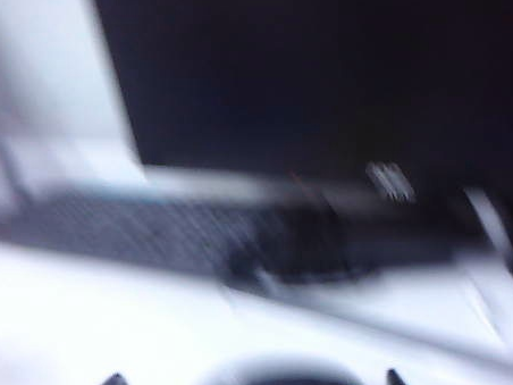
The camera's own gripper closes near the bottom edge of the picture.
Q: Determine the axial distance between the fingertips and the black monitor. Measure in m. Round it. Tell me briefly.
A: Roughly 0.25 metres.
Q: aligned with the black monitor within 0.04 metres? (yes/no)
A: yes
